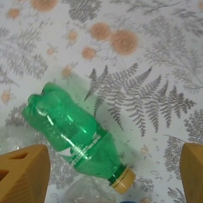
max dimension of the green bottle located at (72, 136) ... 15.7 cm
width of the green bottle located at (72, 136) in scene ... 5.7 cm
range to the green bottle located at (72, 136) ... 26.7 cm
